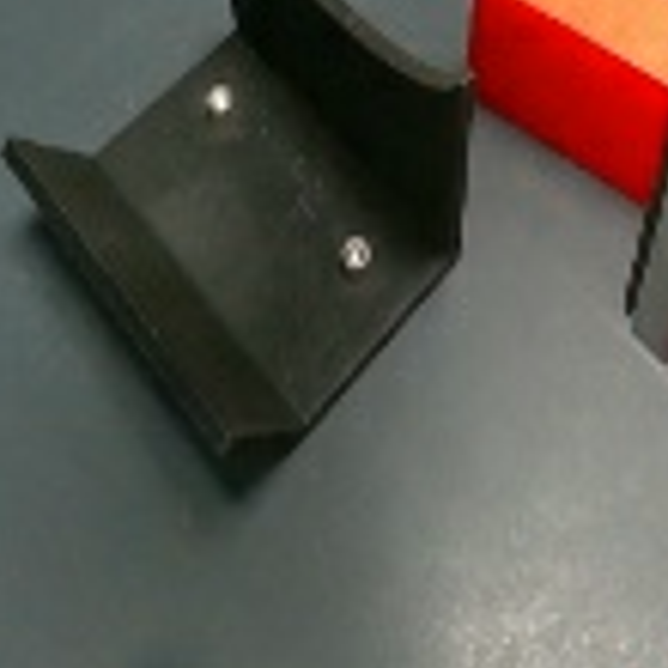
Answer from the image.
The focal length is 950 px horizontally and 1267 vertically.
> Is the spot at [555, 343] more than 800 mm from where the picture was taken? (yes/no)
no
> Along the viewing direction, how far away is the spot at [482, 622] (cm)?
29.3 cm
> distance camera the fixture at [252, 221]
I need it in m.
0.345 m
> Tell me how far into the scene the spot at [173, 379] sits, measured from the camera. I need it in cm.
28.9 cm
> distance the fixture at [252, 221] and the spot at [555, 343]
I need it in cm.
11.3 cm
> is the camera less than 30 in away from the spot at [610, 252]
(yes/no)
yes
